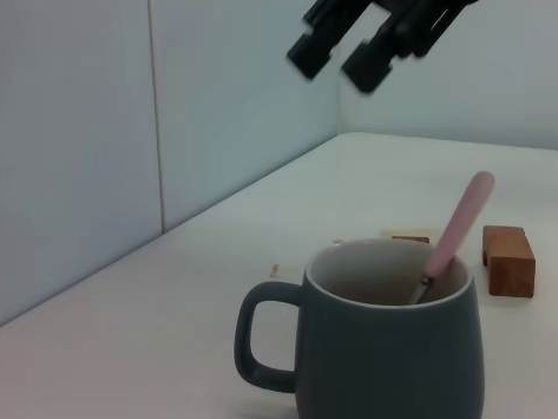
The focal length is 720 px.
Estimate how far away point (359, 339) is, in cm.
31.3
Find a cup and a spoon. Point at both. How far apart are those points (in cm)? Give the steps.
Cup: pixel (381, 359), depth ≈ 31.1 cm
Spoon: pixel (435, 268), depth ≈ 35.8 cm
Difference in the image plane ≈ 4.5 cm
Depth difference = 35.8 - 31.1 = 4.7 cm
Straight-line distance = √(difference in the image plane² + depth difference²) = √(4.5² + 4.7²) = 6.5 cm
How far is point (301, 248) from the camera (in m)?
0.604
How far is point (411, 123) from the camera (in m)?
0.963
